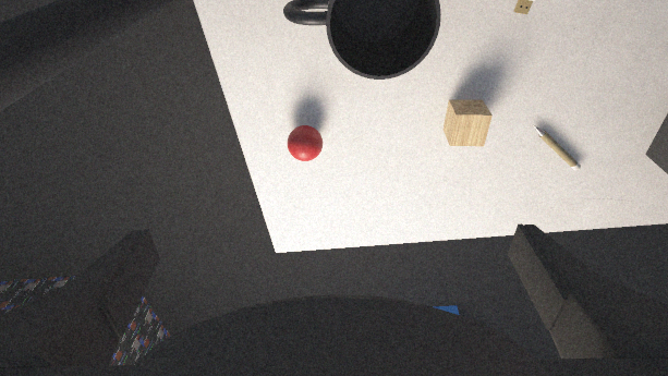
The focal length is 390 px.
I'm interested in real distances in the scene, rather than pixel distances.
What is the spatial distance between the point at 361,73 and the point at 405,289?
61.03 inches

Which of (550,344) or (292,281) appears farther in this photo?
(550,344)

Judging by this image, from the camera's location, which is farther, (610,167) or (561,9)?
(610,167)

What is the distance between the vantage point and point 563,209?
19.91 inches

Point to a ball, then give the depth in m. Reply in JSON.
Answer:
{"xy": [304, 143], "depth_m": 0.413}

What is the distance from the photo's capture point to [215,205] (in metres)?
1.463

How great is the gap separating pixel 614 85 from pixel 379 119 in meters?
0.243

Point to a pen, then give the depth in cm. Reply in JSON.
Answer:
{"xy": [558, 148], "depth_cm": 44.1}

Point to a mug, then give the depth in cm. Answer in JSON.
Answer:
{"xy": [374, 28], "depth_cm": 37.2}

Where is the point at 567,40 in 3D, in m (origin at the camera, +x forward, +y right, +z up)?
(0.377, 0.226, 0.143)

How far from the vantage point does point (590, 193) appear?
48.8 centimetres

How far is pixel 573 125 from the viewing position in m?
0.432

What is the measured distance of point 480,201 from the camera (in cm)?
50.1

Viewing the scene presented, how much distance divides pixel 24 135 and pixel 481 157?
4.848ft

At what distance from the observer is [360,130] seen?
0.443 meters

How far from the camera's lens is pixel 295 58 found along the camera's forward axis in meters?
0.395

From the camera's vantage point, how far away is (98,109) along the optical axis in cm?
123.2

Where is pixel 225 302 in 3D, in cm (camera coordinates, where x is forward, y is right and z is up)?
(182.7, -51.3, -53.8)

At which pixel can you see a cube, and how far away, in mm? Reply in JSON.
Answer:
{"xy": [466, 122], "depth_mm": 394}

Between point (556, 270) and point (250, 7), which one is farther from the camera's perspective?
point (250, 7)

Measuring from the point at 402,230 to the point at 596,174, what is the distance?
244mm
